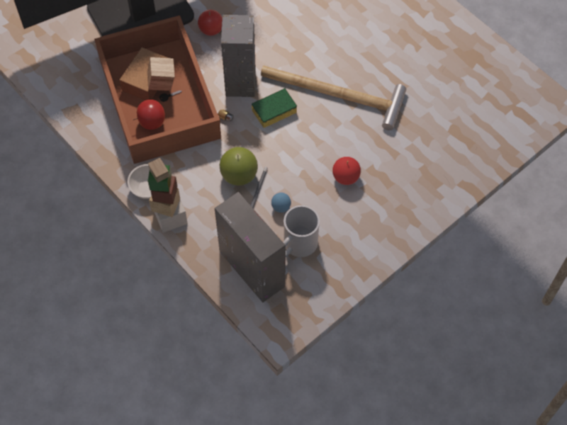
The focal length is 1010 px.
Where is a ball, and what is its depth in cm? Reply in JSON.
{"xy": [281, 202], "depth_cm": 211.1}
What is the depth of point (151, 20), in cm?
237.7
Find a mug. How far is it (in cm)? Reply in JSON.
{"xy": [300, 226], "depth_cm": 212.2}
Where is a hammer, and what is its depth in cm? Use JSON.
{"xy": [344, 93], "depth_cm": 226.3}
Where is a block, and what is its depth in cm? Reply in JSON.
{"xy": [160, 74], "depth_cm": 220.4}
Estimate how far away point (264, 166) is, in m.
2.199
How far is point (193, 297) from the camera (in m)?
3.059
